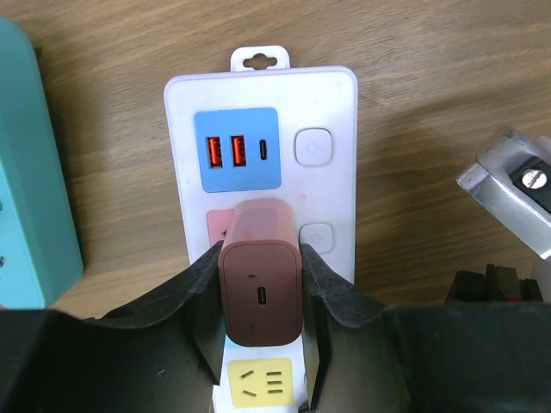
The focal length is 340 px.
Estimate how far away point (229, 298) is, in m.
0.11
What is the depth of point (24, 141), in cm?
13.8
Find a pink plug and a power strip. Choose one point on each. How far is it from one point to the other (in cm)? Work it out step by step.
Pink plug: pixel (259, 261), depth: about 11.0 cm
Power strip: pixel (256, 133), depth: about 13.9 cm
Offset across the image: about 4.9 cm
Depth offset = 13.9 - 11.0 = 2.9 cm
Distance = sqrt(offset across the image^2 + depth offset^2) = sqrt(4.9^2 + 2.9^2) = 5.7 cm
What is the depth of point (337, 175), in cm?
14.7
